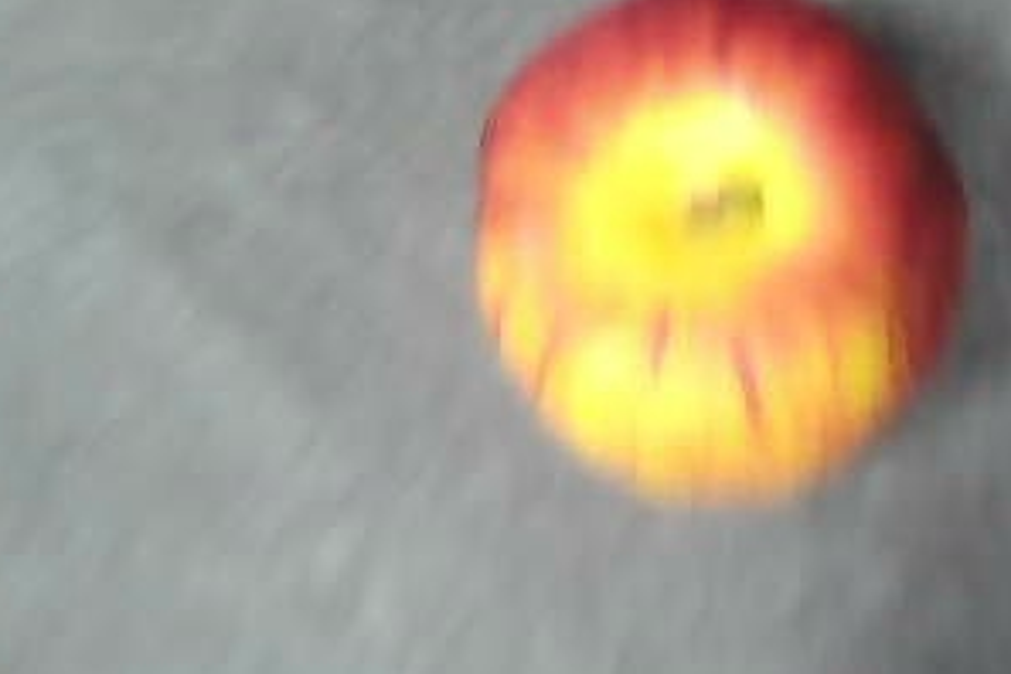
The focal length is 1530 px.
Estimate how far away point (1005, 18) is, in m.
0.267
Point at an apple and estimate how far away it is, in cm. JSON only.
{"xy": [723, 219], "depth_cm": 20.7}
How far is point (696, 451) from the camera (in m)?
0.208
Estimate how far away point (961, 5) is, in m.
0.269
